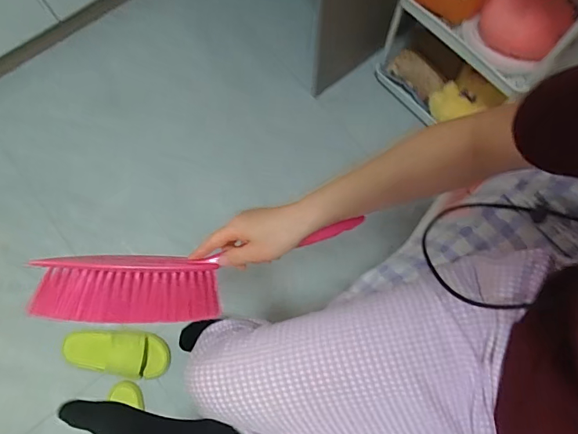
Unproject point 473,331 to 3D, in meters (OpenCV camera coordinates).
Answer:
(0.201, 0.125, 0.446)

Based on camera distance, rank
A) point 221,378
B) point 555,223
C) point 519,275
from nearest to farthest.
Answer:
point 519,275 → point 221,378 → point 555,223

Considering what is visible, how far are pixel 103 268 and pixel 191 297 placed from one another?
0.103 m

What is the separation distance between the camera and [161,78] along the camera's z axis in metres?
1.325

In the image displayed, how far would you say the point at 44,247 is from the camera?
1126mm

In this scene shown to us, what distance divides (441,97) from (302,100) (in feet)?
1.333

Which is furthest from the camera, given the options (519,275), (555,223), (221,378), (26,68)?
(26,68)

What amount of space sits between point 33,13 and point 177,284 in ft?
3.789

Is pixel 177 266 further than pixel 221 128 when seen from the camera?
No

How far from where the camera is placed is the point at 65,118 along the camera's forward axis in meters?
1.206

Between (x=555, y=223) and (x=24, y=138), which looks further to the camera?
(x=24, y=138)

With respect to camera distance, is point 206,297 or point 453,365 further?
point 206,297

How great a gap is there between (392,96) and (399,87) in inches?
1.23

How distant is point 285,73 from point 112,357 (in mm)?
975

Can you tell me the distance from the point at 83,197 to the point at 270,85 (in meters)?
0.670

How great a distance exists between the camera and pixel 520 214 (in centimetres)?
55.6

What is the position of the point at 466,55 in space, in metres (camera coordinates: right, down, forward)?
(0.406, -0.369, 0.934)

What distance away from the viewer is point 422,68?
1.119 meters

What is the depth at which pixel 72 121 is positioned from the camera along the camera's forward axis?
1.209m

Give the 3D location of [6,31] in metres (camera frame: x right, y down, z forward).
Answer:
(-0.861, -0.564, 1.245)

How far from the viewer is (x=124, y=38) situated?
1.266m

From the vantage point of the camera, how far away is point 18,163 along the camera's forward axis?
1.195 m

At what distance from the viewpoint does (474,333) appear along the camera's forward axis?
44.5 cm
